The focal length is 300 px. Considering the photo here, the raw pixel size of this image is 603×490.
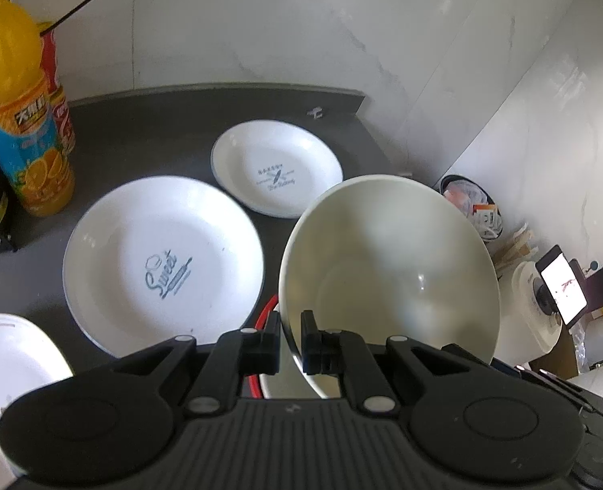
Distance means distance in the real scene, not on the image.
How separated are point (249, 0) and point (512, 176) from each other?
34.04 inches

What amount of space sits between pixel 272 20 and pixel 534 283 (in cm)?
68.4

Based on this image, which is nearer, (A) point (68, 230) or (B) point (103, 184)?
(A) point (68, 230)

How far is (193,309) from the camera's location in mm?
283

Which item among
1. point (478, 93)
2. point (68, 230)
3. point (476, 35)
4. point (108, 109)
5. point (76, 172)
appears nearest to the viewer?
point (68, 230)

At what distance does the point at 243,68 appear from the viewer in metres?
0.410

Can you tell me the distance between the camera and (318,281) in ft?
0.653

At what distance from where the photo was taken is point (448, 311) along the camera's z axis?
205 millimetres

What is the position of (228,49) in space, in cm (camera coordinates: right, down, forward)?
(-10.6, -29.0, 37.0)

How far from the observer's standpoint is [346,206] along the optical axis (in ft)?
0.631

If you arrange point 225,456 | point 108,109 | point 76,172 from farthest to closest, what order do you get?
point 108,109 → point 76,172 → point 225,456

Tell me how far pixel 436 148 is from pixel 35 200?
0.952m

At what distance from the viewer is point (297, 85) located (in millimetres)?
475

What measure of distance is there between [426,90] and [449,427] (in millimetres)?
717

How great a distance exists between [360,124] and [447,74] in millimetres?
272

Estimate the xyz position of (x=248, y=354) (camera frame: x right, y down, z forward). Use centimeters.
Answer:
(-1.8, 3.8, 9.9)

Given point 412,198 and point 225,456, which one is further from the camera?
point 412,198

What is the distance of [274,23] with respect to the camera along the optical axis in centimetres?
35.6

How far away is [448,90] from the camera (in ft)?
1.995

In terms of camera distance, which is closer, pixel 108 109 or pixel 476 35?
pixel 108 109

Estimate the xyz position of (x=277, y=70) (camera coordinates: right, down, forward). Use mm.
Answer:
(-38, -287, 437)

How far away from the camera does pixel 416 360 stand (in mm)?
80

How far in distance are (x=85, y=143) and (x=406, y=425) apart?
0.480m
